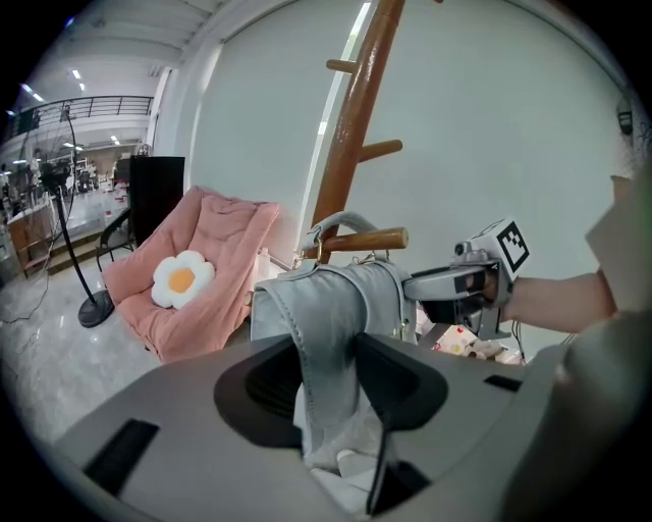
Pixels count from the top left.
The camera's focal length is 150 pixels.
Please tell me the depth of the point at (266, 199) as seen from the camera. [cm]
~82.3 centimeters
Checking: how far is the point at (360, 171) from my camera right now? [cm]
~56.9 centimeters
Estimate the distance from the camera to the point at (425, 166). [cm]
~45.4 centimeters
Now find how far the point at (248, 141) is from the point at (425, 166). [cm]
~100.9 centimeters
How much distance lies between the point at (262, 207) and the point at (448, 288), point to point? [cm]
~75.5 centimeters
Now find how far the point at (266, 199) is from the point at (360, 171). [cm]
~55.0 centimeters
